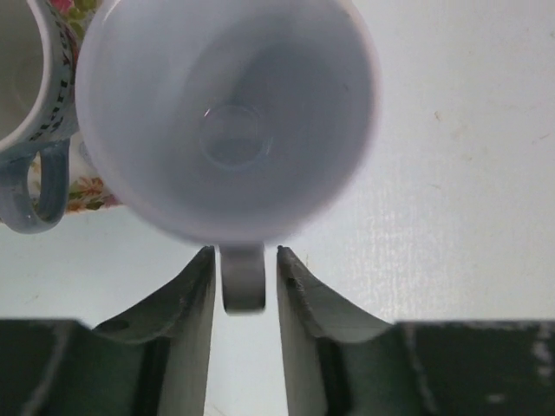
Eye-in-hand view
The camera's distance to pixel (62, 323) comes out to 0.033 m.
Between pixel (388, 304) and pixel (9, 177), the more distant from the lens is pixel (388, 304).
Pixel (292, 293) appears at a camera distance of 0.096 m.
When pixel (498, 354) and pixel (528, 311) are compared by distance to the camera, the closer is pixel (498, 354).
The 3D distance between pixel (292, 293) and pixel (9, 177) comes to 0.115 m.
The distance between the lens and pixel (259, 388) is 0.236 m.
A straight line from pixel (498, 354) to pixel (388, 304) would be 0.217 m long.
